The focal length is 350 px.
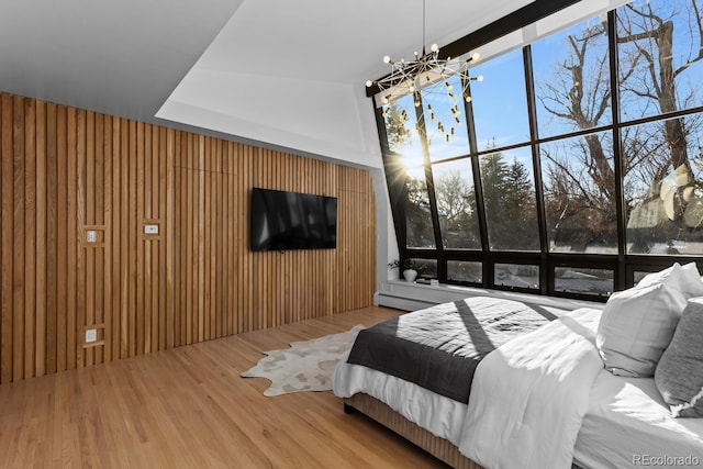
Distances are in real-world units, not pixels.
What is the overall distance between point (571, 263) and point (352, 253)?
317 cm

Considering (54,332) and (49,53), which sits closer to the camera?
(49,53)

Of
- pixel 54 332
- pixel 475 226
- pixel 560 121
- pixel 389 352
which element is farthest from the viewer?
pixel 475 226

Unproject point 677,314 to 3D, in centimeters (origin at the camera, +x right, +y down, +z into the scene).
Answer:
(154, 38, 164)

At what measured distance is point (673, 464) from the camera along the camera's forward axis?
4.01 ft

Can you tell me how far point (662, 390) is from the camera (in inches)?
56.6

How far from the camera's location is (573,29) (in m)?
3.74

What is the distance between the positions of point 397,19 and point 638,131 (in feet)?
9.19

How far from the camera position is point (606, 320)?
185cm

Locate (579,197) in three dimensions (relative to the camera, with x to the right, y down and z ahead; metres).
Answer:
(2.77, -0.45, 4.21)

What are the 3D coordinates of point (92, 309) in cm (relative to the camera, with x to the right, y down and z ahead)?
(-255, 73, 342)

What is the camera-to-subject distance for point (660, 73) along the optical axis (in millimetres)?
3426

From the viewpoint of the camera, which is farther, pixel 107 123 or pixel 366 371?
pixel 107 123

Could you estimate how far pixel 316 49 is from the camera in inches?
159

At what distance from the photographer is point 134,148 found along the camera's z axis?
364cm

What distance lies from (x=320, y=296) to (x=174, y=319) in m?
2.13

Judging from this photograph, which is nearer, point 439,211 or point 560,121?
point 560,121

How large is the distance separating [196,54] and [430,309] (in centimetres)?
266

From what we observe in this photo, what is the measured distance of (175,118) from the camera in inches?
141

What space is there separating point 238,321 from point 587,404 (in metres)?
3.90

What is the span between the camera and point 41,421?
2373 millimetres

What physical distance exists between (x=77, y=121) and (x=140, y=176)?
0.70 m

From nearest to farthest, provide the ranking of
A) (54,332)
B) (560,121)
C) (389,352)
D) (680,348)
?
1. (680,348)
2. (389,352)
3. (54,332)
4. (560,121)
